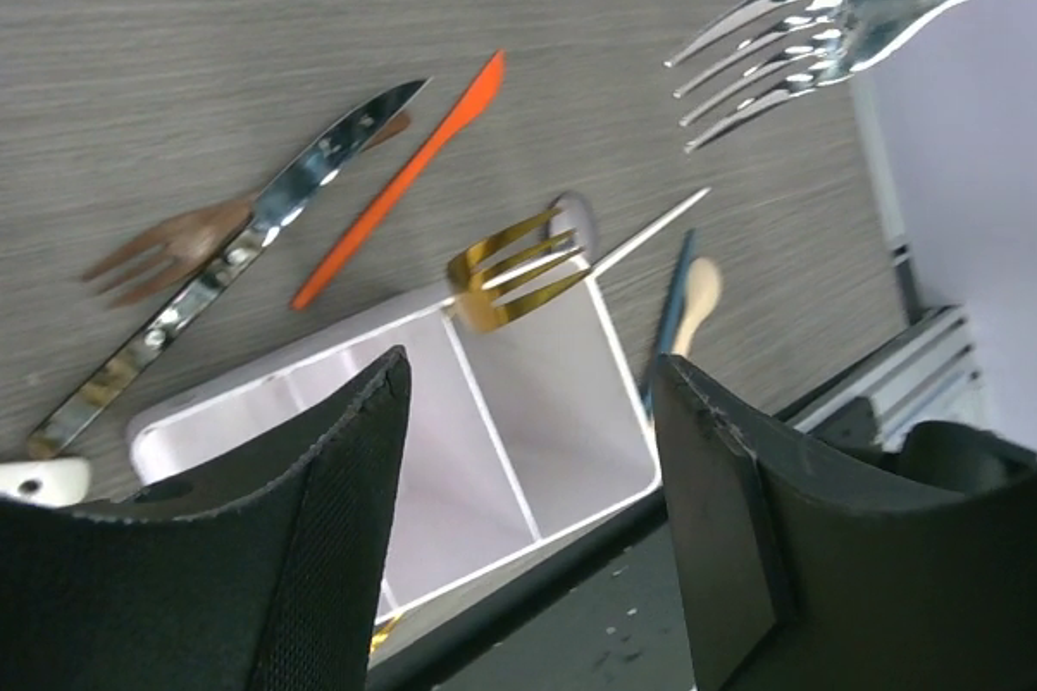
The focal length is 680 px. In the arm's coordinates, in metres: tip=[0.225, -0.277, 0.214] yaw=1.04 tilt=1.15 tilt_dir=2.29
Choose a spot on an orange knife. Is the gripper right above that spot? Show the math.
Orange knife: pixel (484, 85)
Going straight down, the gripper lands at: (295, 386)
Gap right in the image ≈ 0.094 m
Gap up in the image ≈ 0.169 m
Image right, in the arm's axes = (cos(yaw), sin(yaw)) = (cos(1.04), sin(1.04)) = (0.506, 0.862)
Image up, in the arm's axes = (-sin(yaw), cos(yaw)) = (-0.862, 0.506)
Move = gap right · image right + gap up · image up = 0.094 · (0.506, 0.862) + 0.169 · (-0.862, 0.506) = (-0.098, 0.167) m
Target = tip + move = (0.225, -0.277) + (-0.098, 0.167) = (0.127, -0.110) m
Length of the move = √((-0.098)² + 0.167²) = 0.194 m
Lined up (within 0.02 m)? 0.194 ≥ 0.02, so no
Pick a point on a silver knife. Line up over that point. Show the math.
Silver knife: pixel (319, 162)
Going straight down, the gripper lands at: (295, 386)
Gap right in the image ≈ 0.003 m
Gap up in the image ≈ 0.102 m
Image right, in the arm's axes = (cos(yaw), sin(yaw)) = (cos(1.04), sin(1.04)) = (0.506, 0.862)
Image up, in the arm's axes = (-sin(yaw), cos(yaw)) = (-0.862, 0.506)
Move = gap right · image right + gap up · image up = 0.003 · (0.506, 0.862) + 0.102 · (-0.862, 0.506) = (-0.086, 0.054) m
Target = tip + move = (0.225, -0.277) + (-0.086, 0.054) = (0.139, -0.223) m
Length of the move = √((-0.086)² + 0.054²) = 0.102 m
Lined up already (within 0.02 m)? 0.102 ≥ 0.02, so no
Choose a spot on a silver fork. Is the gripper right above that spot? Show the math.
Silver fork: pixel (870, 2)
Going straight down, the gripper lands at: (295, 386)
Gap right in the image ≈ 0.134 m
Gap up in the image ≈ 0.131 m
Image right, in the arm's axes = (cos(yaw), sin(yaw)) = (cos(1.04), sin(1.04)) = (0.506, 0.862)
Image up, in the arm's axes = (-sin(yaw), cos(yaw)) = (-0.862, 0.506)
Move = gap right · image right + gap up · image up = 0.134 · (0.506, 0.862) + 0.131 · (-0.862, 0.506) = (-0.045, 0.182) m
Target = tip + move = (0.225, -0.277) + (-0.045, 0.182) = (0.180, -0.095) m
Length of the move = √((-0.045)² + 0.182²) = 0.187 m
Lined up (within 0.02 m)? 0.187 ≥ 0.02, so no
